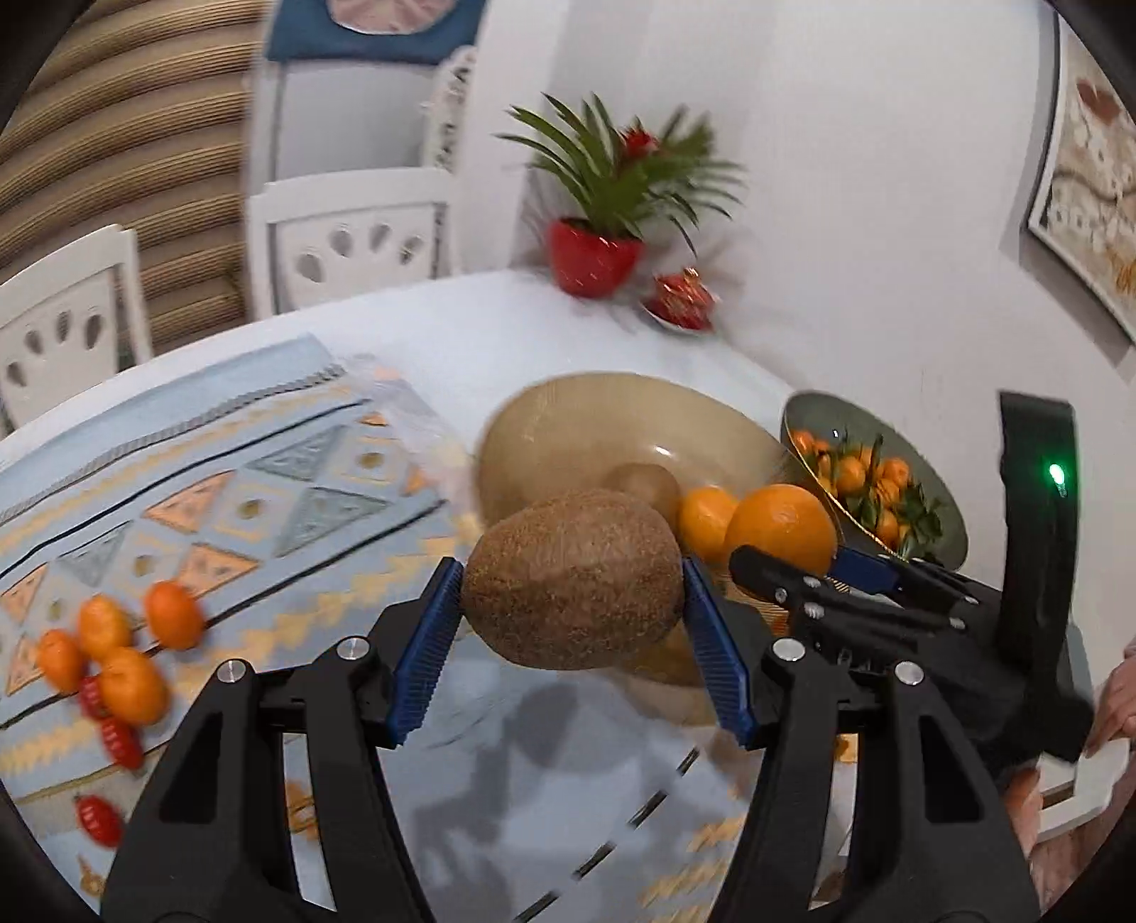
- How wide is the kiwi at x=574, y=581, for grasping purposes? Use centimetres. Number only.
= 5.9
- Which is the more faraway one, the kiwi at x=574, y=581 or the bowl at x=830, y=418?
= bowl
